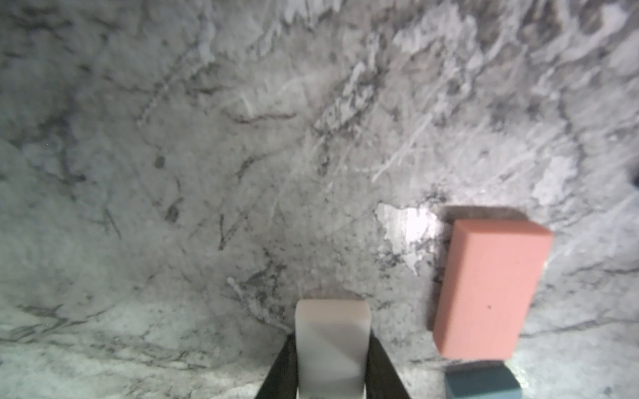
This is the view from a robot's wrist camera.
From the camera's point of view, how much farther is point x=508, y=373 than point x=219, y=13?
[a] 100 millimeters
[b] 52 millimeters
[c] 27 millimeters
[d] 14 millimeters
-> c
From the camera's point of view, how much farther is point x=230, y=373 than point x=43, y=51?
[a] 175 millimeters
[b] 57 millimeters
[c] 100 millimeters
[d] 32 millimeters
-> d
Tell me how far into the scene the white eraser seen at x=332, y=363 sits, measured from the camera.
[a] 45 millimeters
[b] 142 millimeters
[c] 80 millimeters
-> c
